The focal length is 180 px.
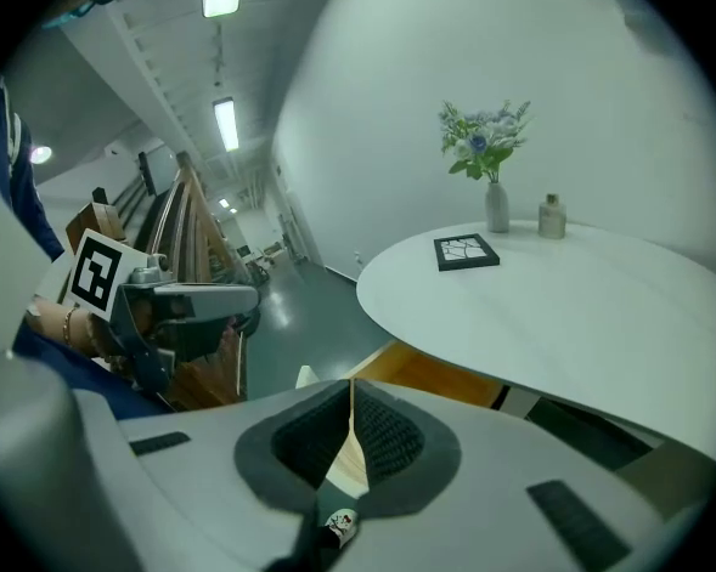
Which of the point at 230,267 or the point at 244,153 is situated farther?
the point at 244,153

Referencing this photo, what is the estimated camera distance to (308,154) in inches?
60.82

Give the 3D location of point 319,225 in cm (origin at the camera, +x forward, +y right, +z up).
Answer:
(219.4, -48.0, 75.8)

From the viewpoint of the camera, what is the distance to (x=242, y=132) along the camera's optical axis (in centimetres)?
195.4

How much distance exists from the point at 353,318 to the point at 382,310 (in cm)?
132.3

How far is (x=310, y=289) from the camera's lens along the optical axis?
7.872 feet

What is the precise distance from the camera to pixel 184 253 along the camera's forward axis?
1031mm

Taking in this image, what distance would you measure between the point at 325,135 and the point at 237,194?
11.162ft

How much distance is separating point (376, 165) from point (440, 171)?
0.42 m

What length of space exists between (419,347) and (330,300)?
182.8 cm

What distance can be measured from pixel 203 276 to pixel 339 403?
1.80m

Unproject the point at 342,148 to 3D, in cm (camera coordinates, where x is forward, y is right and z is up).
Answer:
(109.1, -10.2, 94.2)

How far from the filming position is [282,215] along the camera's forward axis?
138.09 inches

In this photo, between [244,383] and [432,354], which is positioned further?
[244,383]

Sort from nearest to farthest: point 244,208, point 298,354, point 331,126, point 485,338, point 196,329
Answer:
1. point 196,329
2. point 485,338
3. point 331,126
4. point 298,354
5. point 244,208

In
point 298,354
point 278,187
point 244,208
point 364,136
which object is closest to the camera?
point 364,136

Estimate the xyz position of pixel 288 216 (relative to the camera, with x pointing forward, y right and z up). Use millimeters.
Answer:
(3356, -1352, 1370)

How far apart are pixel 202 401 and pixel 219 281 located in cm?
132.0

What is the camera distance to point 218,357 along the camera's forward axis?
972 mm

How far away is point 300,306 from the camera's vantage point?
206.3 cm

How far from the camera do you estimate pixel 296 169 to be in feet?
6.51

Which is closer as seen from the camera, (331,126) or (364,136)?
(364,136)

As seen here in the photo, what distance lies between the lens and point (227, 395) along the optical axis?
67.3 centimetres
